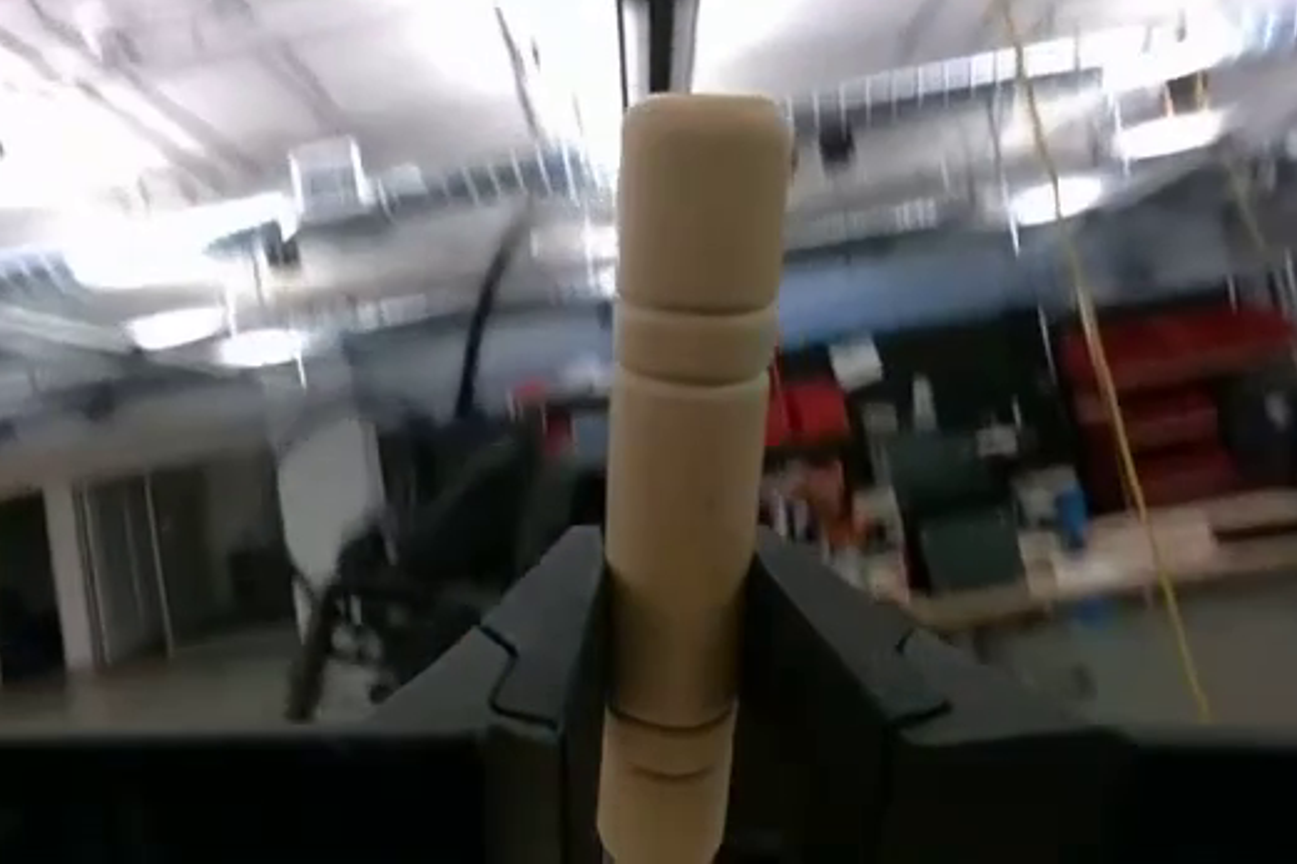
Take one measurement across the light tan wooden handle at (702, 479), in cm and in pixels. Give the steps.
Real size ≈ 1.6 cm
Edges: (607, 474), (759, 483)
Apparent size = √((759 - 607)² + (483 - 474)²) = 152 px
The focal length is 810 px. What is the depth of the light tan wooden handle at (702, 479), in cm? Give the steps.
Distance = focal length · real size / apparent size = 810 · 1.6 / 152 = 8.5 cm
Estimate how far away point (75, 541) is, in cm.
489.3
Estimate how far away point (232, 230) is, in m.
4.138
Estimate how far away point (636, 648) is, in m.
0.091
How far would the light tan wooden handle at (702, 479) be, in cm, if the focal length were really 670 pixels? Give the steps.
Distance = focal length · real size / apparent size = 670 · 1.6 / 152 = 7.1 cm
